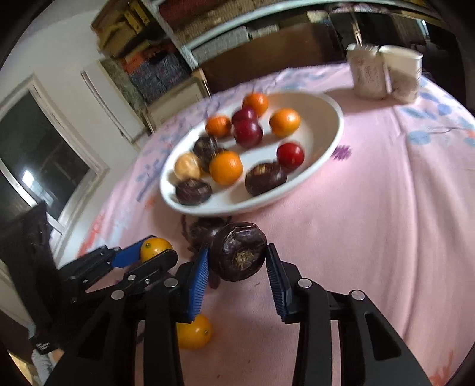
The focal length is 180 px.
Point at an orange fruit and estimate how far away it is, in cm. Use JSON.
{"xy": [226, 165], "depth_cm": 18.9}
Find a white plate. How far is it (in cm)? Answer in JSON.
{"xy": [319, 133], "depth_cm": 19.4}
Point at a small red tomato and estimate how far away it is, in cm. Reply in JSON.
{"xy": [291, 154], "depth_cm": 16.4}
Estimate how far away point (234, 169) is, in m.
0.189
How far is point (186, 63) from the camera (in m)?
0.983
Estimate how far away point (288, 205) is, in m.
0.168
